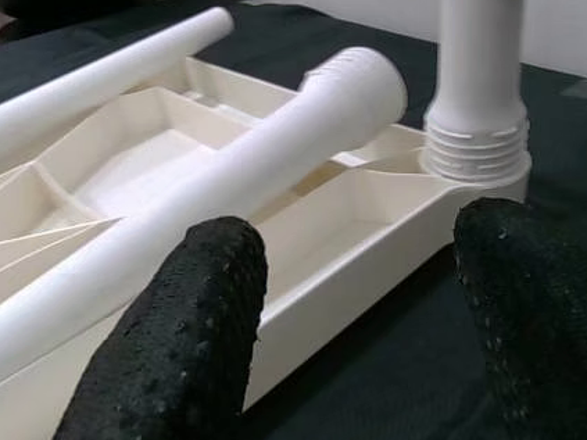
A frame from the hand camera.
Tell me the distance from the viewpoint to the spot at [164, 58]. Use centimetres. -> 45
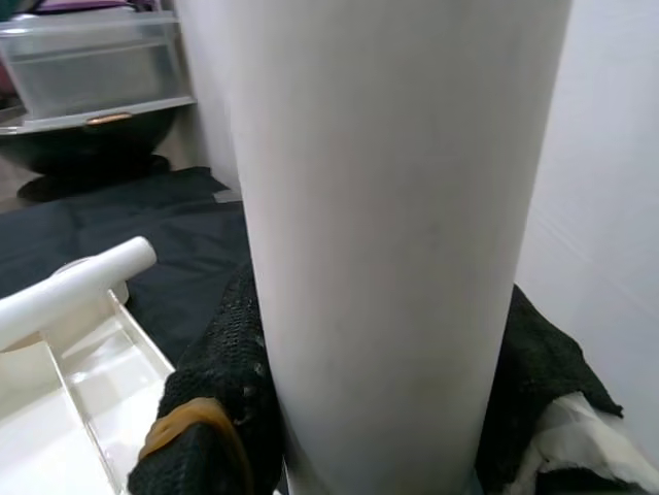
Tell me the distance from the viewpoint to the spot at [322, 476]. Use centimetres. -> 6
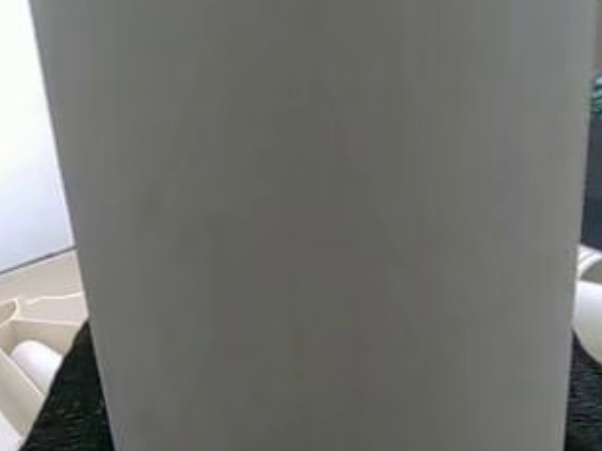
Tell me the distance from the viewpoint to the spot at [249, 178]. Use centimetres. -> 5
